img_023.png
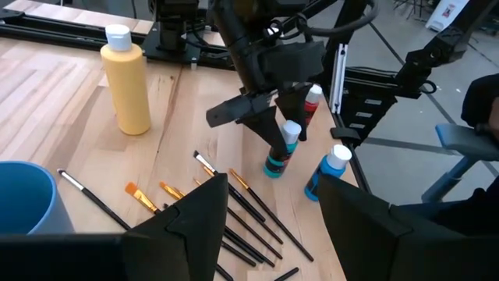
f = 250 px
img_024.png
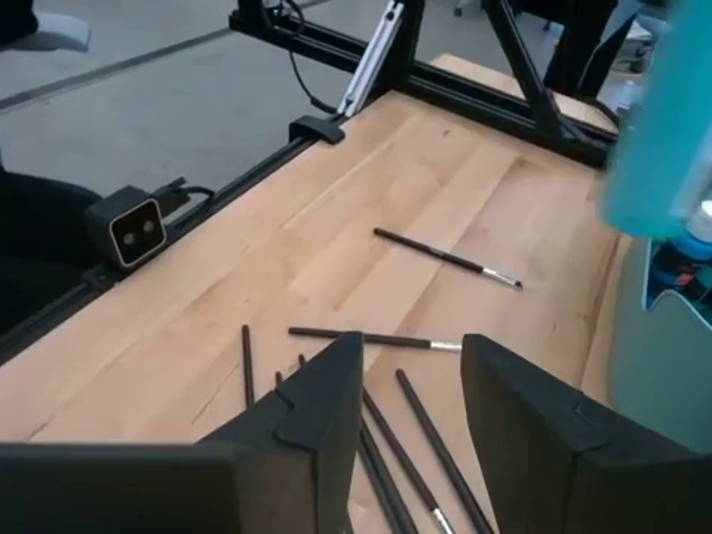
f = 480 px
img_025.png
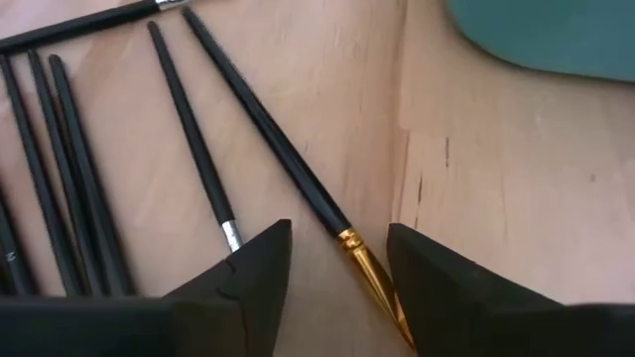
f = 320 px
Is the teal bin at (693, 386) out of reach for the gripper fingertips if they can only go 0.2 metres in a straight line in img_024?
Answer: yes
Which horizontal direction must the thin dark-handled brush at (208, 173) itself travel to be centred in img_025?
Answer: right
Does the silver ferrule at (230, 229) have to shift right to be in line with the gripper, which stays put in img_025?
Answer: yes
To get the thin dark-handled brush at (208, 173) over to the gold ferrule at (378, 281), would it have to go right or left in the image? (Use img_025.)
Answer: right
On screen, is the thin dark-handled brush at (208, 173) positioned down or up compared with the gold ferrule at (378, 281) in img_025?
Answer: up
